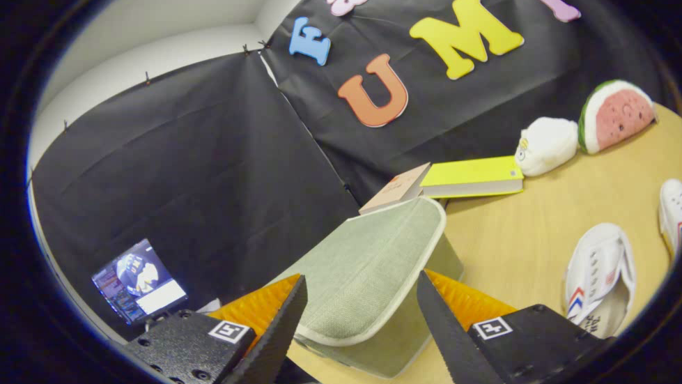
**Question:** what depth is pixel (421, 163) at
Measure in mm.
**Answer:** about 886 millimeters

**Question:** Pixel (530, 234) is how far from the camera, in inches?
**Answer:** about 10.3 inches

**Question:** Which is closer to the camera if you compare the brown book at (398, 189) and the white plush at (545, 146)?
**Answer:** the white plush

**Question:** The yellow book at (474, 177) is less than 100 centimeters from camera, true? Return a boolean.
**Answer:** true

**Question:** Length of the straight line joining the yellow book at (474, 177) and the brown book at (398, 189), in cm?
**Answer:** about 22.3 centimeters

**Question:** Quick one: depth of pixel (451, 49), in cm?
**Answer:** about 56.1 centimeters

